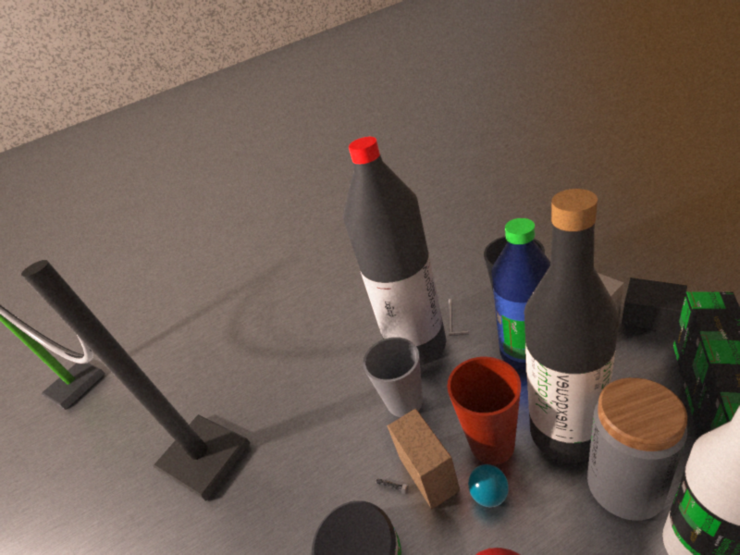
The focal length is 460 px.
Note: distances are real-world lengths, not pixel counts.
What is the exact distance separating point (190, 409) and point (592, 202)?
1.979 feet

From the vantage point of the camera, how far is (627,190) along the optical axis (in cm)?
82.2

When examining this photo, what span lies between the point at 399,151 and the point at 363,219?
2.444 ft

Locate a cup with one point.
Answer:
(487,395)

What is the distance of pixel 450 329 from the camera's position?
0.664 metres

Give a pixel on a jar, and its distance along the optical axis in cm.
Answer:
(635, 447), 35.8 cm

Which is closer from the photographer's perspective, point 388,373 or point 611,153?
point 388,373

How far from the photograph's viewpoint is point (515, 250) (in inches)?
19.41

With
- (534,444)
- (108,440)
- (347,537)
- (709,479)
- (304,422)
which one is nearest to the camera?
(709,479)

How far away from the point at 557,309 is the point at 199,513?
0.469m

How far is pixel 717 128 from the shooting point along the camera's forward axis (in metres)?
0.905

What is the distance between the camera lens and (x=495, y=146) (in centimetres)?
107.5

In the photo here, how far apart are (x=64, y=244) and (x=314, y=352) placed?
95.3 centimetres

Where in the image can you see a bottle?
(569, 334)

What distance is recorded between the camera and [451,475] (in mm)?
465

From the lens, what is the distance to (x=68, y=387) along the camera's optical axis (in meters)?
0.758

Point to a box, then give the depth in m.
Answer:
[425, 458], 0.453 m

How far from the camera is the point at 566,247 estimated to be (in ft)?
1.115

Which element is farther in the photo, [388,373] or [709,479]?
[388,373]

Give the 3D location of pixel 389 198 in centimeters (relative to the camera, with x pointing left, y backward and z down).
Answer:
(-2.1, -48.7, -8.4)

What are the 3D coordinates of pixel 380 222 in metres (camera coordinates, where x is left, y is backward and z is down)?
(-0.011, -0.490, -0.059)
